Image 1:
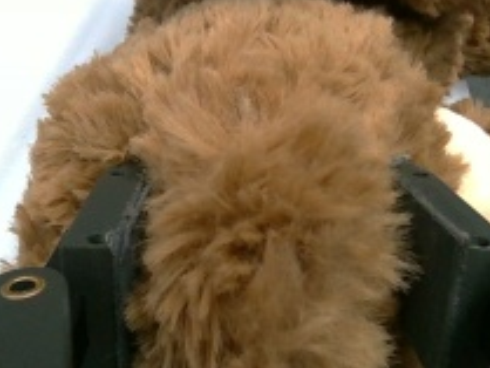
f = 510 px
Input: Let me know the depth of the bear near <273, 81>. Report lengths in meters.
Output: 0.094
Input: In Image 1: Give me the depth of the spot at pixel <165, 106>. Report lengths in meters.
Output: 0.093
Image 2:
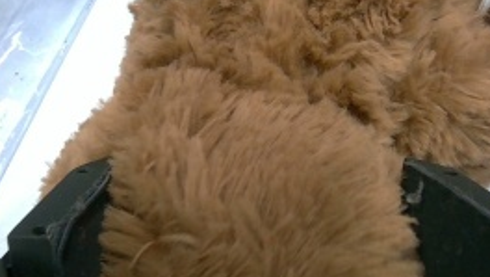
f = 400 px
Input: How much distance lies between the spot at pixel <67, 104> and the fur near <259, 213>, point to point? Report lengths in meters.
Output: 0.213
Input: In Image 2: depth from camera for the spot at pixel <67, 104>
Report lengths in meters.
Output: 0.257
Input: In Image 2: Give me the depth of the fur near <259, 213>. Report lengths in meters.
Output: 0.083
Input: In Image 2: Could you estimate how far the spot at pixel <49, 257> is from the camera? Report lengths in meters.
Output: 0.062
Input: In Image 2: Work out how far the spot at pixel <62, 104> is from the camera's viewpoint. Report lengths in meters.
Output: 0.258
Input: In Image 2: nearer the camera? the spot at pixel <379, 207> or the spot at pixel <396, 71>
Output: spot at pixel <379, 207>
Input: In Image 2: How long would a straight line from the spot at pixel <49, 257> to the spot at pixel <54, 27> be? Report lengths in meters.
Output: 0.274
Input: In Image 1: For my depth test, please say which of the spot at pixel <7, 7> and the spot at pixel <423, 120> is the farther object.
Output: spot at pixel <7, 7>
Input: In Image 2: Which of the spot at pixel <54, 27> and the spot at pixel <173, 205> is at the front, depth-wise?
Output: spot at pixel <173, 205>
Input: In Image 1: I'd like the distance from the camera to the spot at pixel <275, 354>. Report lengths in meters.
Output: 0.074
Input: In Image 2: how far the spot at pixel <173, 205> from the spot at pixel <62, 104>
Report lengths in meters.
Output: 0.207
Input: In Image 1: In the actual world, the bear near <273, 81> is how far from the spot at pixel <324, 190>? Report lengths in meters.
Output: 0.025
